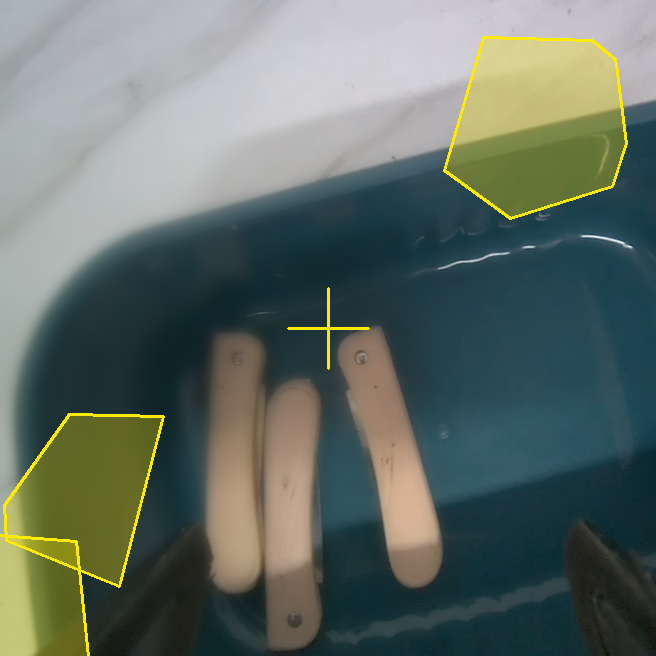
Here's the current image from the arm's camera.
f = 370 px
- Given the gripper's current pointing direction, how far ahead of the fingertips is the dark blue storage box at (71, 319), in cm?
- About 3.4 cm.
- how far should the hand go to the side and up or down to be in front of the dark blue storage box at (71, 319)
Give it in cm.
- Left by 8.8 cm; up by 4.3 cm.
